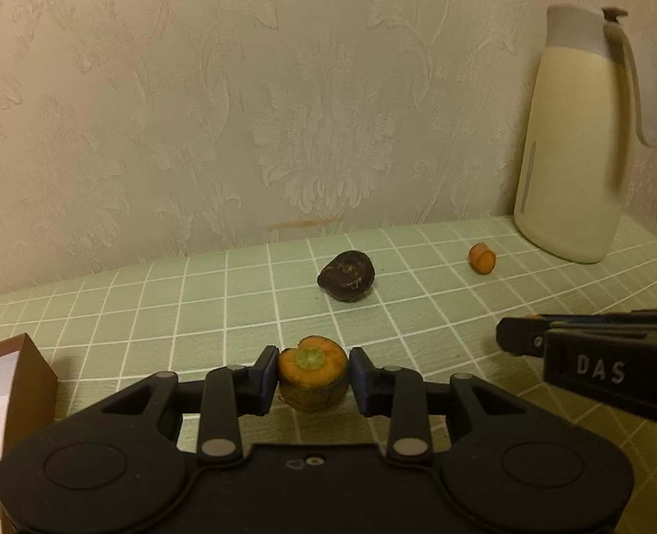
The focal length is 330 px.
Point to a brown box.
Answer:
[15,374]

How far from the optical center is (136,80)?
217 millimetres

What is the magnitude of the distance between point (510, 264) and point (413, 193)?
12.9 centimetres

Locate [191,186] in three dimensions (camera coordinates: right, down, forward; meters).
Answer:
(-0.129, -0.076, 0.284)

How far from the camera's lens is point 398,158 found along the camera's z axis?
1.038ft

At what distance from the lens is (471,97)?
294mm

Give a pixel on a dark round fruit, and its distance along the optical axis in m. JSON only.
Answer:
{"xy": [346, 276], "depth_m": 0.230}

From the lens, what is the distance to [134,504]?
0.037 meters

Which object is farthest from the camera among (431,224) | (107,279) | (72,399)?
(431,224)

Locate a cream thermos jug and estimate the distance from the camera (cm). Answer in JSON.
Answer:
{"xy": [573, 155], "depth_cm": 22.8}

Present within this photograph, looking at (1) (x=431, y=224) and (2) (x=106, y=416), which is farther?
(1) (x=431, y=224)

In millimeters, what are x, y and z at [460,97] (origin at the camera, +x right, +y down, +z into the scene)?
(141, -180, 292)

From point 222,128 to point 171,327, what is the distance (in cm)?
17.7

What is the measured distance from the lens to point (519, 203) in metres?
0.316

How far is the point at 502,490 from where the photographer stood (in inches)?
1.68

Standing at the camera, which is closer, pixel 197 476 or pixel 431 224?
pixel 197 476

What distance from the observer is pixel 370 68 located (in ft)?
0.861

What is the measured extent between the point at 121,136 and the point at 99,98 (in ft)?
0.150

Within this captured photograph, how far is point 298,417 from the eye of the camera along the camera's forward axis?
158mm

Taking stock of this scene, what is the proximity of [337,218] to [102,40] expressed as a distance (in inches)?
11.88

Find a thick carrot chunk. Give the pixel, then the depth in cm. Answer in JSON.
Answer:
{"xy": [313, 368], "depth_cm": 13.4}

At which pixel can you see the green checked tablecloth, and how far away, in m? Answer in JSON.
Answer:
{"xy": [219, 304], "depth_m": 0.236}
